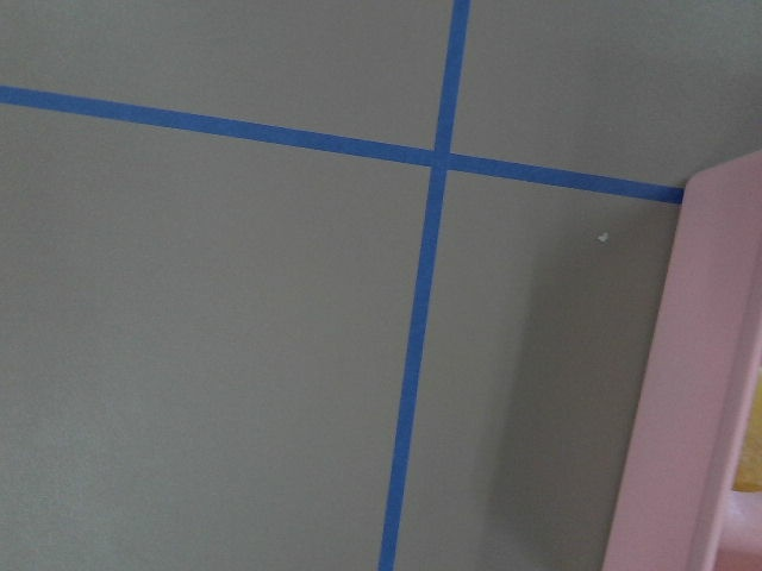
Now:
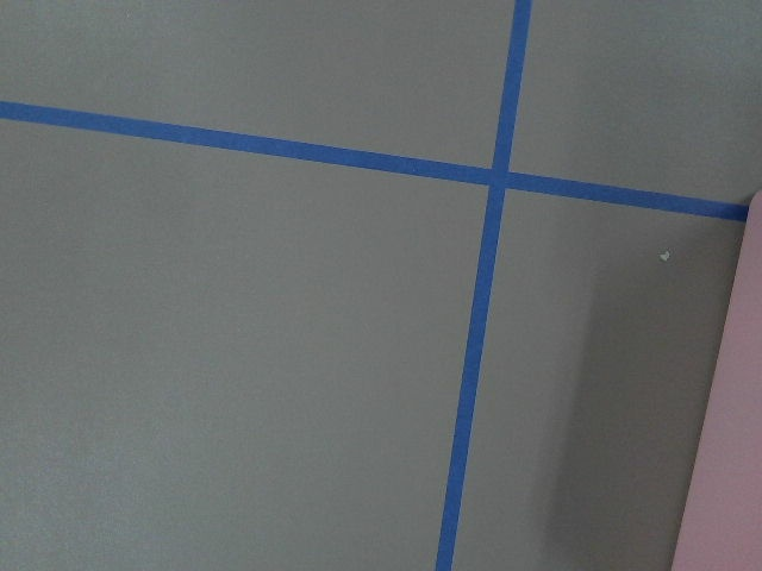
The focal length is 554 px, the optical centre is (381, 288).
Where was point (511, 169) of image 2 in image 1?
[452, 150]
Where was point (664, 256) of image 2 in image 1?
[602, 237]
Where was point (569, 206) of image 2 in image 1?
[510, 187]
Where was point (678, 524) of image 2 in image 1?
[615, 497]
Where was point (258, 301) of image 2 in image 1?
[202, 281]
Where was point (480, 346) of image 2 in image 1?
[423, 325]
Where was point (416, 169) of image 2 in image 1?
[359, 150]
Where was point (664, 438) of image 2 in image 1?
[602, 414]
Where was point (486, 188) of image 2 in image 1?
[428, 169]
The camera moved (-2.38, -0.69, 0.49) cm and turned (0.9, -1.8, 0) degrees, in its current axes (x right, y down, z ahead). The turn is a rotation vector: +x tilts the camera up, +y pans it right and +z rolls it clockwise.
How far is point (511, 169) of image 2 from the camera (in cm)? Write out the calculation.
Match in image 1: (452, 150)
Lens distortion: small
Without the rotation = (452, 150) rotated by (-0.9, 1.8, 0) degrees = (469, 159)
Parallax in x = 469 - 511 = -42 px
Pixels from centre = 469 - 381 = 88 px
Depth = (focal length * move right - pixels from centre * move ahead) / parallax = (554 * (-2.38) - 88 * 0.49) / (-42) = (-1318.52 - 43.12) / (-42) = -1361.64 / (-42) = 32.4 cm
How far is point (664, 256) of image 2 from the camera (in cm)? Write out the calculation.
Match in image 1: (602, 237)
Lens distortion: small
Without the rotation = (602, 237) rotated by (-0.9, 1.8, 0) degrees = (622, 245)
Parallax in x = 622 - 664 = -42 px
Pixels from centre = 622 - 381 = 241 px
Depth = (focal length * move right - pixels from centre * move ahead) / parallax = (554 * (-2.38) - 241 * 0.49) / (-42) = (-1318.52 - 118.09) / (-42) = -1436.61 / (-42) = 34.2 cm
